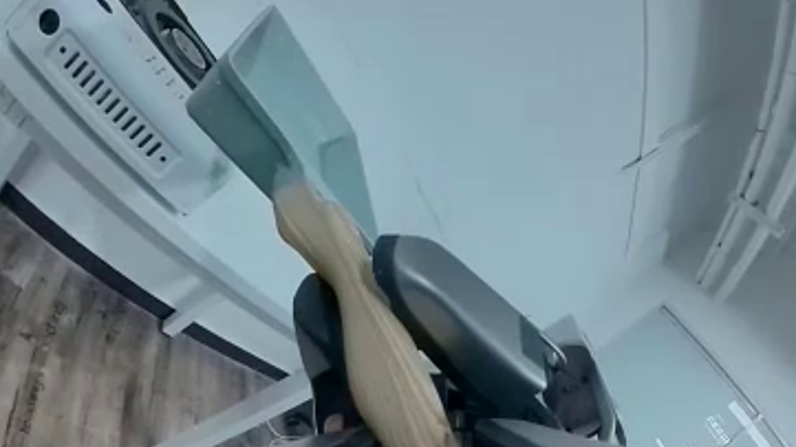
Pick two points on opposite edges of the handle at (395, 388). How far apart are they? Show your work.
Physical size ≈ 2.5 cm
Edges: (355, 404), (429, 375)
Size in pixels = √((429 − 355)² + (404 − 375)²) = 79 px
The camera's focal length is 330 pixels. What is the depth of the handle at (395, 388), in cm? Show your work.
Depth = focal length × physical size / size in pixels = 330 × 2.5 / 79 = 10.4 cm
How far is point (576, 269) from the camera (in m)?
1.973
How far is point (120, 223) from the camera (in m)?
0.831
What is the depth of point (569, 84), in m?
1.106
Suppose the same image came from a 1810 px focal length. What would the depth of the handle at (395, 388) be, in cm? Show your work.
Depth = focal length × physical size / size in pixels = 1810 × 2.5 / 79 = 57.3 cm
